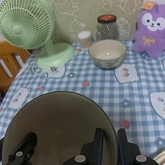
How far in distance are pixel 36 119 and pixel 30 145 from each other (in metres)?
0.03

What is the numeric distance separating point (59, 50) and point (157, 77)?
0.41m

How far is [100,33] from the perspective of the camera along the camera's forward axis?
18.83 inches

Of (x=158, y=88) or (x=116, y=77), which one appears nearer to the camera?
(x=158, y=88)

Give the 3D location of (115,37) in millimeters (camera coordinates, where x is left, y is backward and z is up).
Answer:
(-120, -491, 179)

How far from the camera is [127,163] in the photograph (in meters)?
0.06

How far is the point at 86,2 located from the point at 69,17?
10.3cm

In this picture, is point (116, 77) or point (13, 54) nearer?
point (116, 77)

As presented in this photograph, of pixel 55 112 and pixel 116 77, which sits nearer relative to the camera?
pixel 55 112

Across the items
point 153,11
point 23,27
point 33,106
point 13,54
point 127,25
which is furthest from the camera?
point 13,54

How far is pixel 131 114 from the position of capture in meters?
0.33

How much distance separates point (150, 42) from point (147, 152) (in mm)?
375

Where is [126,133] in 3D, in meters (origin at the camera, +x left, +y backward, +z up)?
(-0.105, -0.294, -0.122)

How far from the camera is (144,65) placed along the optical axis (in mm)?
436

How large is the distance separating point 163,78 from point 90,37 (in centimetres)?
32.5

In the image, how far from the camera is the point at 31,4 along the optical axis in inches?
12.22

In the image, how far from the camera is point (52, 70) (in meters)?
0.52

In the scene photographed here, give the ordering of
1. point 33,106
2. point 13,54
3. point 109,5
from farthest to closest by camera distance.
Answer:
1. point 13,54
2. point 109,5
3. point 33,106

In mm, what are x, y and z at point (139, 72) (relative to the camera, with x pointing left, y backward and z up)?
(-189, -418, 37)

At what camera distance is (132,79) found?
1.331ft

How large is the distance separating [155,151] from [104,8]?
1.749 ft

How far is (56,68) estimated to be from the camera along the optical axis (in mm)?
520

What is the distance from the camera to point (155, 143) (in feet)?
0.84
